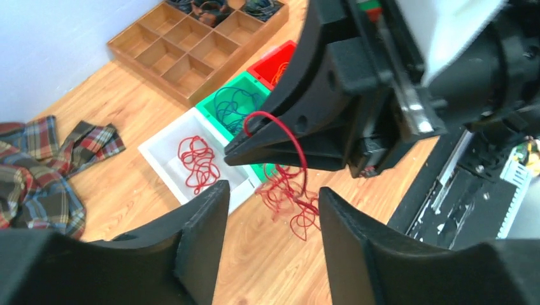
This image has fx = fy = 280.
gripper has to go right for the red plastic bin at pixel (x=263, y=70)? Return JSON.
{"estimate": false}
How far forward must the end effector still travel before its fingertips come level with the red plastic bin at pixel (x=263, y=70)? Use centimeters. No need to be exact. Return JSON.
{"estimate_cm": 40}
